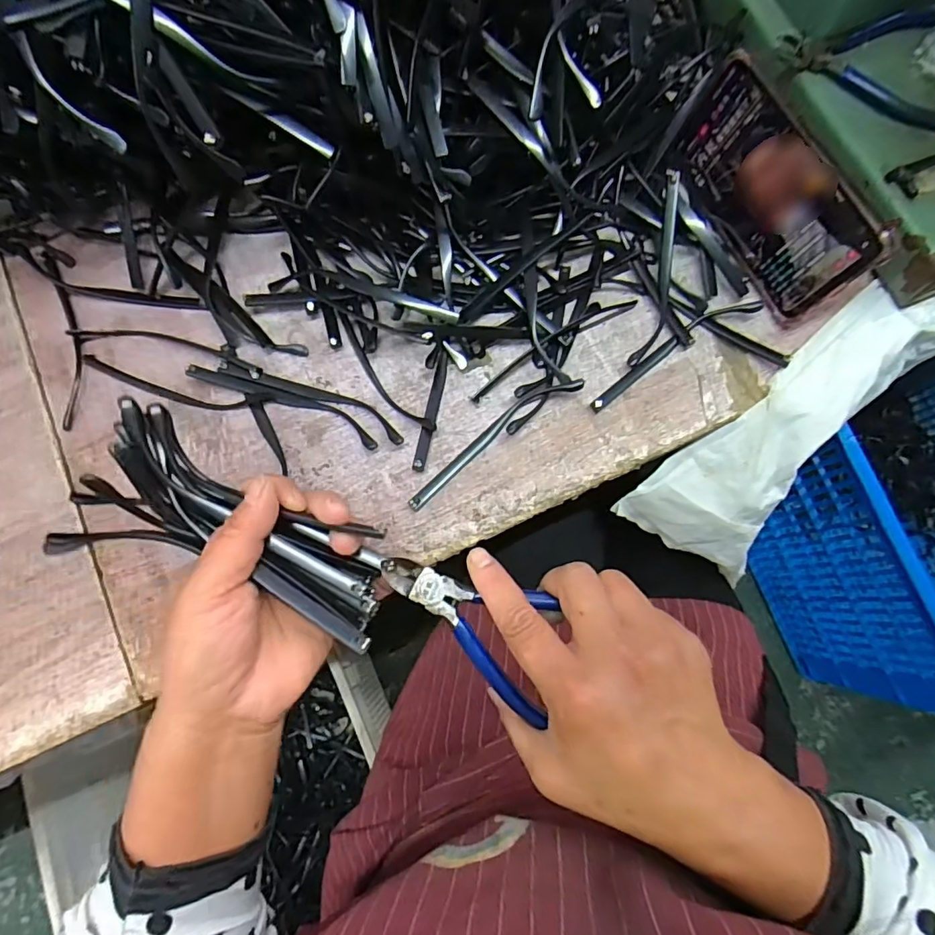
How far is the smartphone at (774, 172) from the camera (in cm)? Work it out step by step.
Opposite edges: (704, 85), (848, 282)
Physical size across the line of sight ~ 16.1 cm
Size in the image = sqrt((848 - 704)**2 + (282 - 85)**2) = 244 px
Focal length ~ 540 px
Distance from the camera = focal length * physical size / size in the image = 540 * 16.1 / 244 = 35.6 cm
